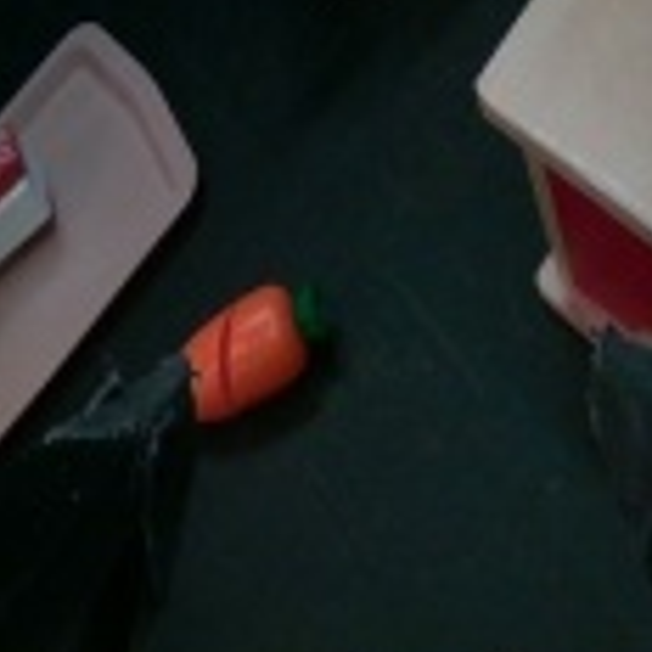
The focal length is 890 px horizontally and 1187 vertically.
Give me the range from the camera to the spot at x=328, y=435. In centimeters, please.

about 38.9 cm

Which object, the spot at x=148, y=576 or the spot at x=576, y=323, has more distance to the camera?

the spot at x=576, y=323

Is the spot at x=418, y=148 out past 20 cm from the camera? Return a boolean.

true

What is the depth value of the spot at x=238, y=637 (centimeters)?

about 37.4 cm

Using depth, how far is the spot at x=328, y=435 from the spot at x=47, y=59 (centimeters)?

about 28.3 cm

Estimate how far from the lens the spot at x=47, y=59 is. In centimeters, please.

about 54.6 cm

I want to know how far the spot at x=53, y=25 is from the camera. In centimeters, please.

about 57.9 cm

